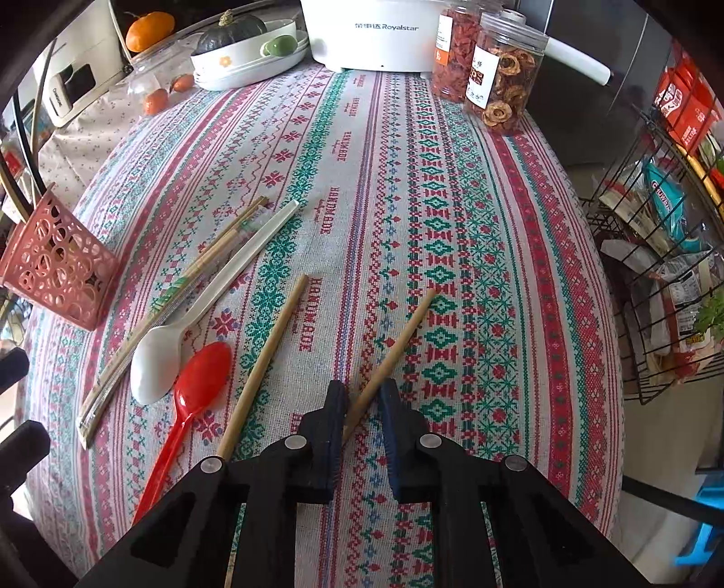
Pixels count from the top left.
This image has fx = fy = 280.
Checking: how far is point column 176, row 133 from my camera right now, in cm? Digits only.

22.0

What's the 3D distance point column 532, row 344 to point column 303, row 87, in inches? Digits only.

13.4

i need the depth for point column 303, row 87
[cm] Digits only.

23.4

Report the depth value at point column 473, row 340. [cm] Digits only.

13.4

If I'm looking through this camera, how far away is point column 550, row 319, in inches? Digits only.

5.3

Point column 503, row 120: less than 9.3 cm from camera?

no

